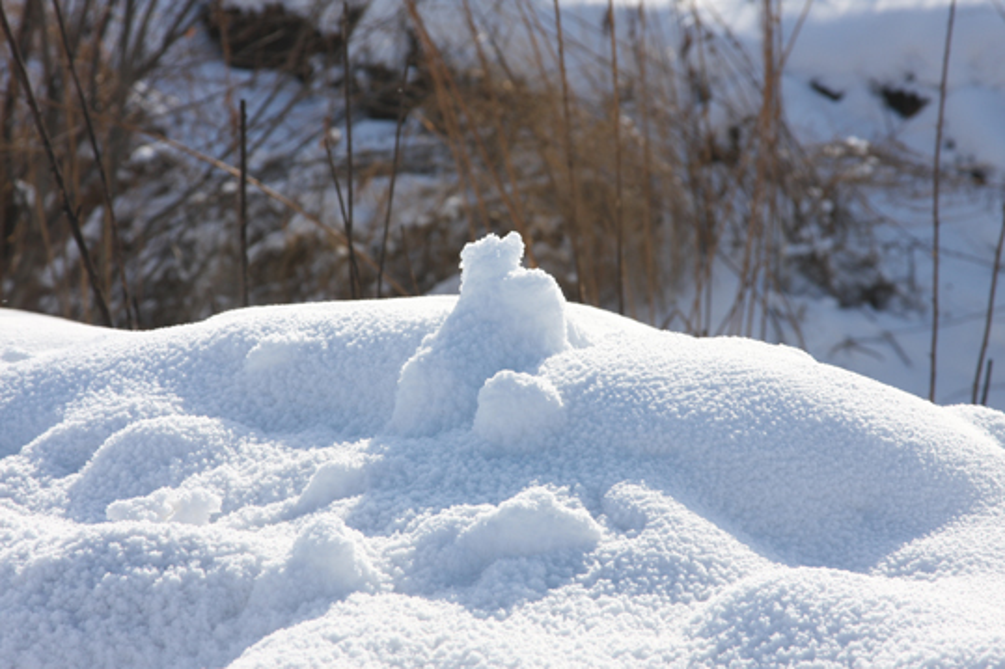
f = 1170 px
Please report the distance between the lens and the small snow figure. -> 90.2 cm
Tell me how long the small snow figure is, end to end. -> 16.0 cm
